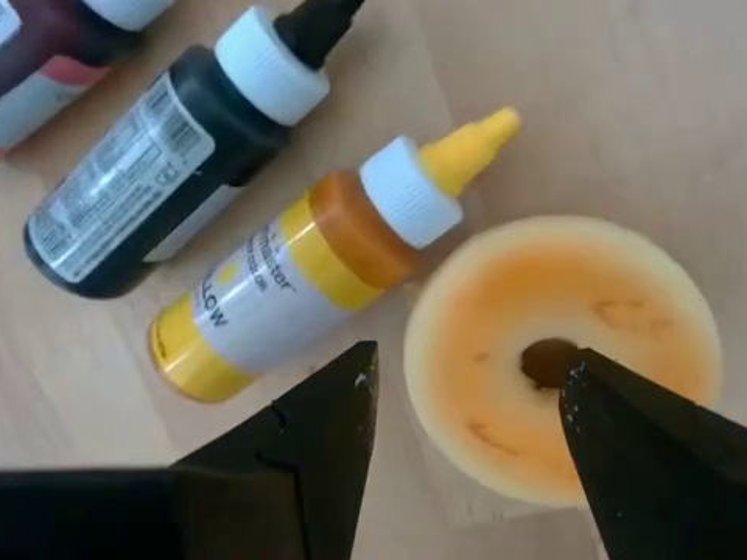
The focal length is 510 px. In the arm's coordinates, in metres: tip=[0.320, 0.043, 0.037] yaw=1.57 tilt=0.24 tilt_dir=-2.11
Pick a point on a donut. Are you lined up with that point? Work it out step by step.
Donut: pixel (557, 285)
Going straight down, the gripper lands at: (484, 330)
Gap right in the picture ≈ 0.017 m
Gap up in the picture ≈ 0.012 m
Picture right, in the arm's axes = (cos(yaw), sin(yaw)) = (cos(1.57), sin(1.57)) = (0.001, 1.000)
Picture up, in the arm's axes = (-sin(yaw), cos(yaw)) = (-1.000, 0.001)
Move = gap right · picture right + gap up · picture up = 0.017 · (0.001, 1.000) + 0.012 · (-1.000, 0.001) = (-0.012, 0.017) m
Target = tip + move = (0.320, 0.043) + (-0.012, 0.017) = (0.308, 0.060) m
Distance to move = √((-0.012)² + 0.017²) = 0.021 m
Lined up (within 0.02 m)? 0.021 ≥ 0.02, so no
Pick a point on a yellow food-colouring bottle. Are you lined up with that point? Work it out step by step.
Yellow food-colouring bottle: pixel (312, 269)
Going straight down, the gripper lands at: (484, 330)
Gap right in the picture ≈ -0.045 m
Gap up in the picture ≈ 0.014 m
Picture right, in the arm's axes = (cos(yaw), sin(yaw)) = (cos(1.57), sin(1.57)) = (0.001, 1.000)
Picture up, in the arm's axes = (-sin(yaw), cos(yaw)) = (-1.000, 0.001)
Move = gap right · picture right + gap up · picture up = -0.045 · (0.001, 1.000) + 0.014 · (-1.000, 0.001) = (-0.014, -0.045) m
Target = tip + move = (0.320, 0.043) + (-0.014, -0.045) = (0.306, -0.002) m
Distance to move = √((-0.014)² + (-0.045)²) = 0.047 m
Lined up (within 0.02 m)? 0.047 ≥ 0.02, so no
